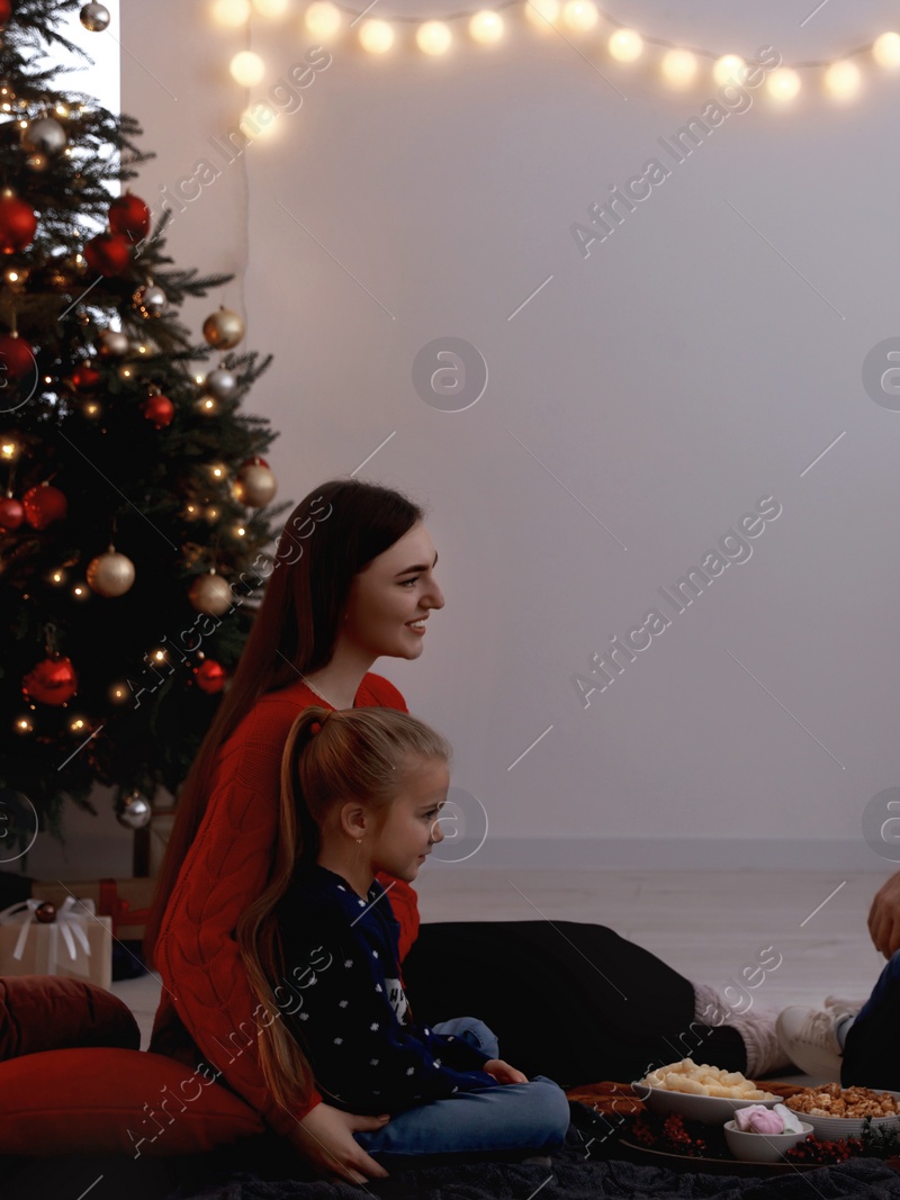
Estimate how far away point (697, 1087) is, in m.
2.17
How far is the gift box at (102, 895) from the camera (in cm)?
364.1
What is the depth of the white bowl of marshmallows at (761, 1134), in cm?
205.9
